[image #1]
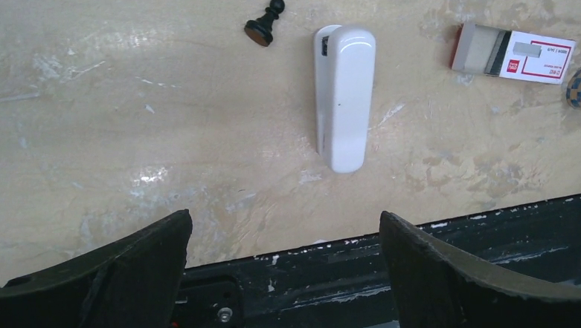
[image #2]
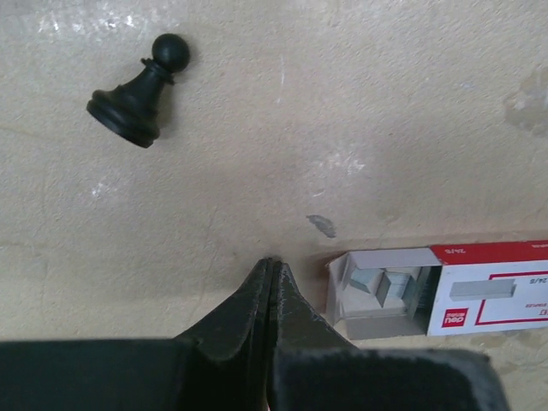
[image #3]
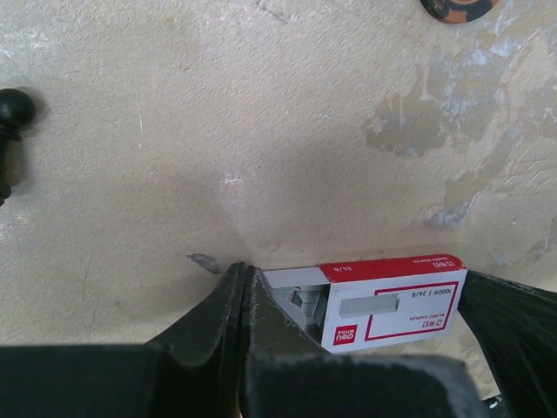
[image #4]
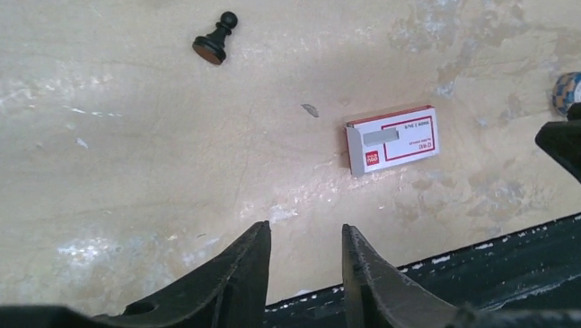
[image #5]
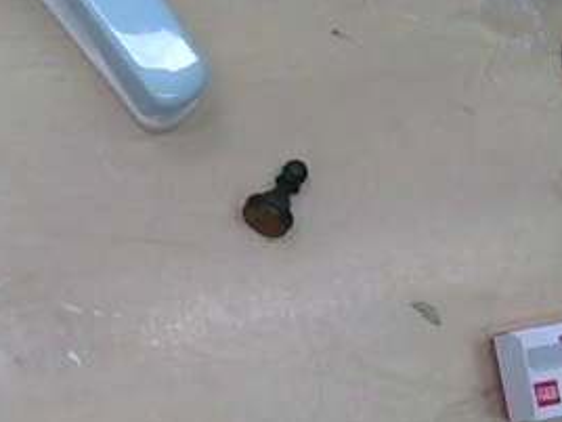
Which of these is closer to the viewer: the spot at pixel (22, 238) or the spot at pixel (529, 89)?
the spot at pixel (22, 238)
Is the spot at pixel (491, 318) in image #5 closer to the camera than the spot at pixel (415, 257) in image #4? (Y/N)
N
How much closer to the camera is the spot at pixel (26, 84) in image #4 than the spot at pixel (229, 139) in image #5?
0.149 m
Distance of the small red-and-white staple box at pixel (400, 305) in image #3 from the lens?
0.162 m
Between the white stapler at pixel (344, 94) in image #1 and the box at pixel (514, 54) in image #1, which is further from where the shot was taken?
the box
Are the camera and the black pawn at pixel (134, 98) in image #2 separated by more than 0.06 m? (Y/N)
Y
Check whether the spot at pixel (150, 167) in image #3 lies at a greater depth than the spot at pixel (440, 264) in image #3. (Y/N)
N
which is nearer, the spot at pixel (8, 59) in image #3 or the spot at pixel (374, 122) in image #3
the spot at pixel (8, 59) in image #3
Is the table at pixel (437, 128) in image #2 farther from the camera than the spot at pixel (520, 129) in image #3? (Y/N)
N
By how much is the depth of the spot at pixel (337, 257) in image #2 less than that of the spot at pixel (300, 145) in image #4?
0.130 m
